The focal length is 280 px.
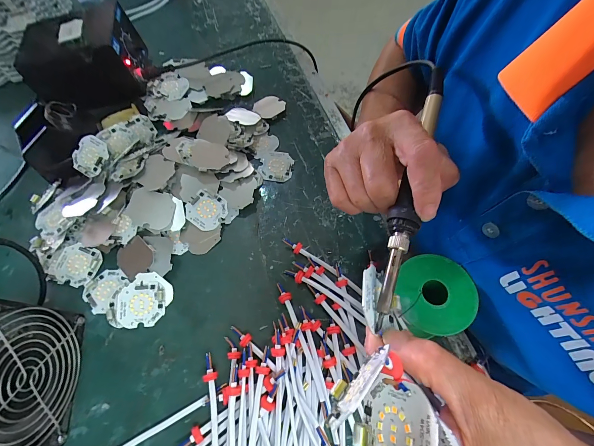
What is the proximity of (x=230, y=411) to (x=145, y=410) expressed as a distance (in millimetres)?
84

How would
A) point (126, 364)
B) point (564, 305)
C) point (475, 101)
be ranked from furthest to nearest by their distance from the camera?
point (126, 364) > point (475, 101) > point (564, 305)

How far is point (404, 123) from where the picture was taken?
7.47 inches

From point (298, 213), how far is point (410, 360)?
0.754ft

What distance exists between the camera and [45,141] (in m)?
0.349

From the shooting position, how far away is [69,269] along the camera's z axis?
329 millimetres

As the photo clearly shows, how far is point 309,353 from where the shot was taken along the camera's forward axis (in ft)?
0.914

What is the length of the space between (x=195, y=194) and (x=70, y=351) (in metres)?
0.203

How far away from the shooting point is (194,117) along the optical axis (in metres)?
0.407

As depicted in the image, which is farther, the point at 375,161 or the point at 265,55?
the point at 265,55

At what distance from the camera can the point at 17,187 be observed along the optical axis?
0.384 m

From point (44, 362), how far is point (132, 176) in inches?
7.87

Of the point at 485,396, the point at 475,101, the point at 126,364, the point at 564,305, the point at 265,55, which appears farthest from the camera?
the point at 265,55

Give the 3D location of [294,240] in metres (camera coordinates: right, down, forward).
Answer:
(-0.003, 0.021, 0.341)

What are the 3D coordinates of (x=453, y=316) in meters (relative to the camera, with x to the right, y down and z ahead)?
(0.130, 0.078, 0.234)

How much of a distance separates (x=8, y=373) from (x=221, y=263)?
0.631 ft

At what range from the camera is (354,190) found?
0.204 m

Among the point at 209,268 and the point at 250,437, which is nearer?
the point at 250,437

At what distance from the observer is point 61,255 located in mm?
333

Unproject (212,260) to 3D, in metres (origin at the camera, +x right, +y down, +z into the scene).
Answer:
(-0.101, 0.044, 0.337)

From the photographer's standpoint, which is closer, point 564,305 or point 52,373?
point 564,305

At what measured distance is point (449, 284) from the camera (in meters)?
0.245
